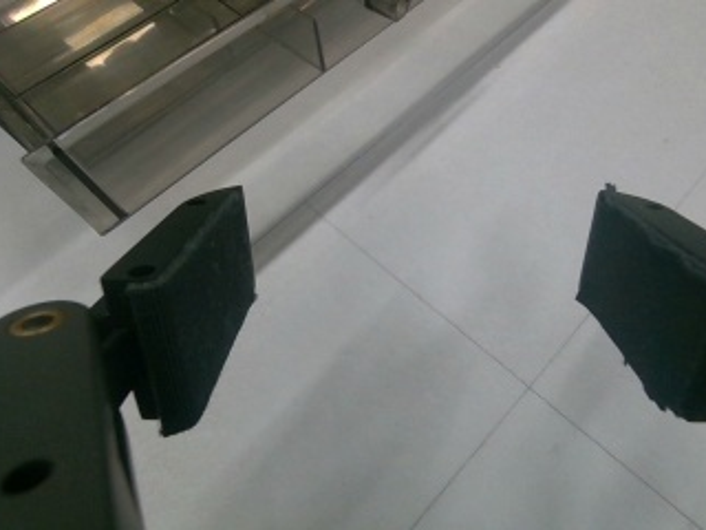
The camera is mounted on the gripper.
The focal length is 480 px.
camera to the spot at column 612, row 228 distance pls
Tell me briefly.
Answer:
8.0 centimeters.
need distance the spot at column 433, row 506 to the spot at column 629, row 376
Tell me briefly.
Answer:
Roughly 6.1 centimeters.
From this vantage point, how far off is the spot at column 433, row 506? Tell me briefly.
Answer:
11.4 centimeters from the camera.
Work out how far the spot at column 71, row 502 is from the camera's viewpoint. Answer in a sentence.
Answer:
I'd say 4.9 centimeters.
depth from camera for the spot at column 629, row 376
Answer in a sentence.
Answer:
Its depth is about 12.1 centimeters.
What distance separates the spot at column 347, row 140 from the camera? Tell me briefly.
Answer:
Roughly 17.5 centimeters.
